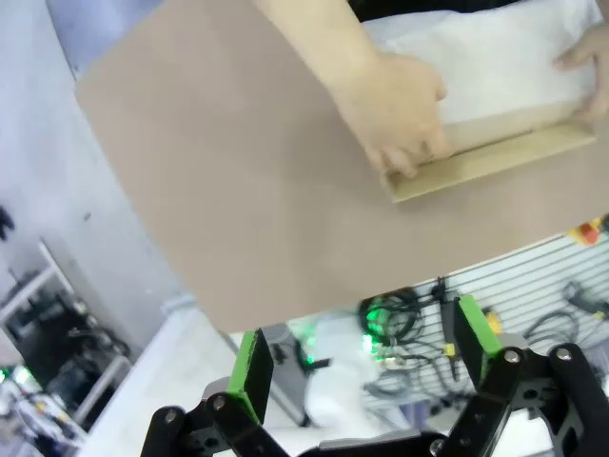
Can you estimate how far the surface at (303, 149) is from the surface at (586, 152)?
17.9 inches
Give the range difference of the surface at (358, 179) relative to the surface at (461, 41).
8.2 inches
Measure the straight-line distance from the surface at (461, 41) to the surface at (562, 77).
6.9 inches
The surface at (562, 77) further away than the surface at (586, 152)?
no
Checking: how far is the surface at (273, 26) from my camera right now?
16.5 inches
